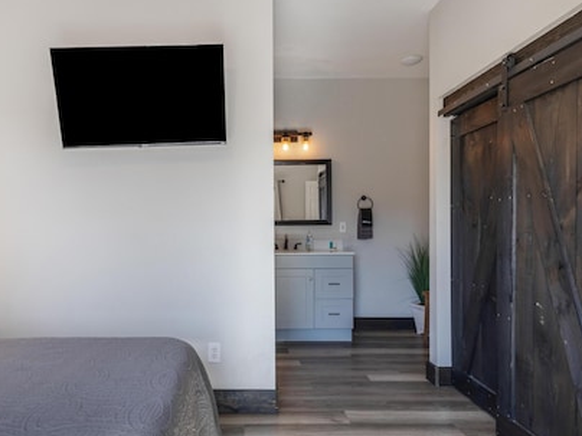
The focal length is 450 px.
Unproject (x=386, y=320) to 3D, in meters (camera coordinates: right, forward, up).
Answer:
(1.01, 5.04, -1.11)

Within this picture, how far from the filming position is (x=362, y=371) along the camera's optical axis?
362cm

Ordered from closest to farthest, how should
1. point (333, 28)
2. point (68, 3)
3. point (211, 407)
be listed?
point (211, 407), point (68, 3), point (333, 28)

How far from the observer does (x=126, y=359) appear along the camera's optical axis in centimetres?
158

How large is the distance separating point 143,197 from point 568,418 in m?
2.35

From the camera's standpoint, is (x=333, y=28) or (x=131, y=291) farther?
(x=333, y=28)

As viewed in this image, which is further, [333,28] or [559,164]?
[333,28]

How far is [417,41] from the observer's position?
13.5ft

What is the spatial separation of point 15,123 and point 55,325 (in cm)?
126

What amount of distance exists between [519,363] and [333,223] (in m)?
2.77

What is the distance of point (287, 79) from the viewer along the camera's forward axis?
493 centimetres

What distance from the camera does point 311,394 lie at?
3.08 meters

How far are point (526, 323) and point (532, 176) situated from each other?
2.34ft

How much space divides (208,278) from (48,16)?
186 centimetres

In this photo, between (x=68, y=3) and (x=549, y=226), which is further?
(x=68, y=3)

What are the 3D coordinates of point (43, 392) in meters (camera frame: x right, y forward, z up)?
(-0.71, 1.22, -0.50)

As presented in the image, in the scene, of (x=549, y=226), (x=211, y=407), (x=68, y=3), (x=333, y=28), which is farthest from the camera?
(x=333, y=28)

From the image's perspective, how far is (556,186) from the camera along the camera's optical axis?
212 centimetres

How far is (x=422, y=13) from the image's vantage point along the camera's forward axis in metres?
3.55

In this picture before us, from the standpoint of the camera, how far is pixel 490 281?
2.87 m

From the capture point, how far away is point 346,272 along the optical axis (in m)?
4.56

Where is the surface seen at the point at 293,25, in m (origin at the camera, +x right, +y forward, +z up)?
(0.00, 3.63, 1.55)

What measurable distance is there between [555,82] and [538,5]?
1.41ft
